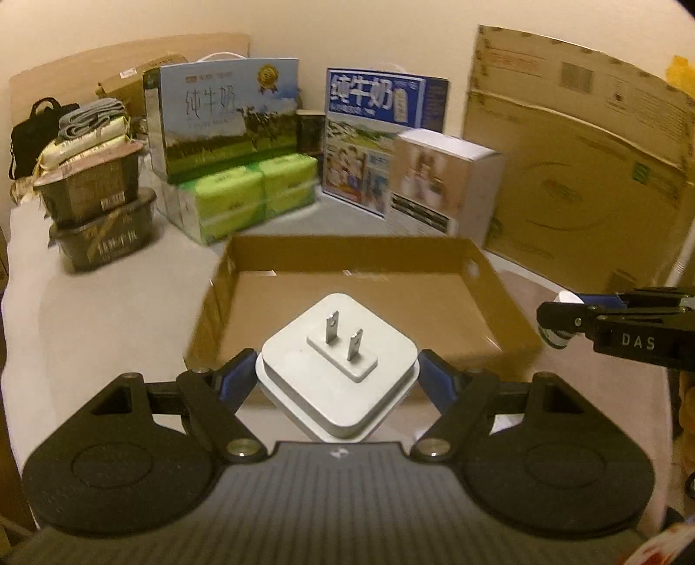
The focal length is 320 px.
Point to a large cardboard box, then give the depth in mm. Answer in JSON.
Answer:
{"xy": [587, 174], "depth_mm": 366}

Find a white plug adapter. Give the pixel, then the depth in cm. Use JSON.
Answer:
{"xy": [339, 370], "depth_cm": 13.0}

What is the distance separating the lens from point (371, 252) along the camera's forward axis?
17.27 inches

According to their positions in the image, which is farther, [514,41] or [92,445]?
[514,41]

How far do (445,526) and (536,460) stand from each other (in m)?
0.026

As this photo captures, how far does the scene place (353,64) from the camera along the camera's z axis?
46.39 inches

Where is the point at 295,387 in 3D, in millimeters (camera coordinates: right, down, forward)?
(-17, 44, 123)

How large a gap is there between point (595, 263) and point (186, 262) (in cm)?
66.0

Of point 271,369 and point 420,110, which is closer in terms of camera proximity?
point 271,369

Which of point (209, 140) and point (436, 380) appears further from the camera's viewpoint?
point (209, 140)

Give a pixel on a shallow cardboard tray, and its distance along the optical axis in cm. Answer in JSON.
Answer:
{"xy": [474, 261], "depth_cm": 42.7}

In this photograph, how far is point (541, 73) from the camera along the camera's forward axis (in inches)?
13.88

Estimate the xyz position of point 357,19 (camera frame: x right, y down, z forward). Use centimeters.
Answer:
(7.6, -108.7, 105.6)

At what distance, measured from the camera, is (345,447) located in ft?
0.201

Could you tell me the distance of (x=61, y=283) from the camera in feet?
1.286

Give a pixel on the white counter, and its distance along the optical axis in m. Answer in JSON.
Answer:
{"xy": [109, 313], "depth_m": 0.356}

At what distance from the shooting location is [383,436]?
26.5 centimetres

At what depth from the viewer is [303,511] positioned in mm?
43

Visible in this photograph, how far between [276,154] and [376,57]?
0.863 metres

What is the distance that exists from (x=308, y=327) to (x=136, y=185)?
1.589 feet

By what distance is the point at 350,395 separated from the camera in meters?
0.121
